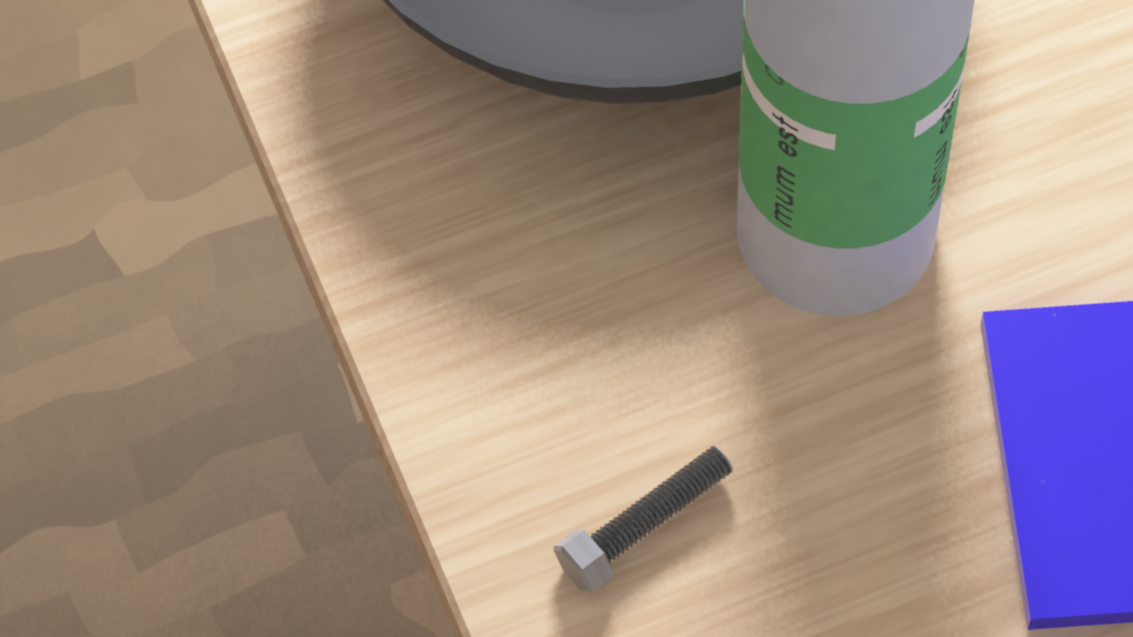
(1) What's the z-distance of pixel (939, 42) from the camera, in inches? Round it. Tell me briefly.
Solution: 27 in, roughly.
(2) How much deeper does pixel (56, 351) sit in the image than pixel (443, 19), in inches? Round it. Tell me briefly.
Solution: About 39 in further away.
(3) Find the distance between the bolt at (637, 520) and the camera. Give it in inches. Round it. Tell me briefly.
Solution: Looks like 30 in.
